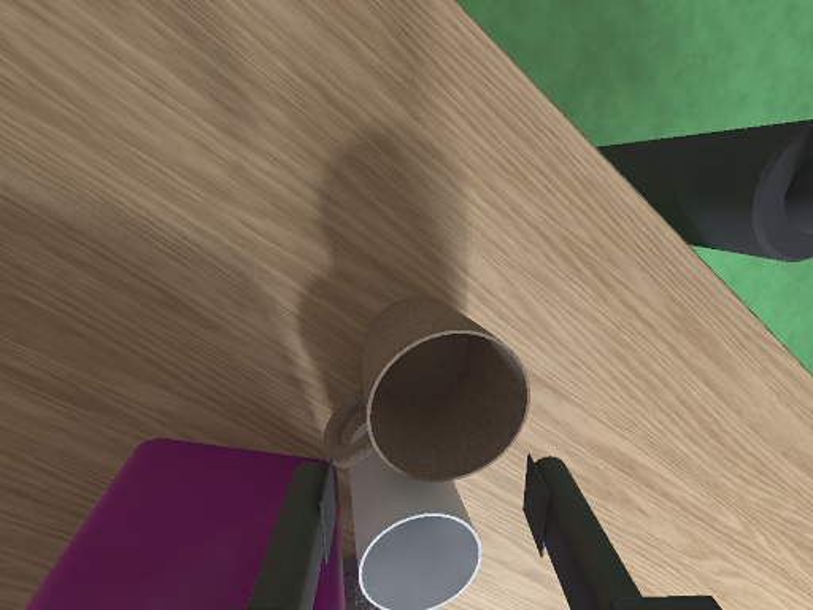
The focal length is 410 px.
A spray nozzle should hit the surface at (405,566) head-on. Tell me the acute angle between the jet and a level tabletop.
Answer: Around 0°.
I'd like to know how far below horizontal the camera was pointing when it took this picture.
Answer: Around 70°.
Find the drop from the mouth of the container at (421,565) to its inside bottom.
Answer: Around 3.3 inches.
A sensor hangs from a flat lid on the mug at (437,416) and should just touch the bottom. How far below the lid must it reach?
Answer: Around 2.8 inches.
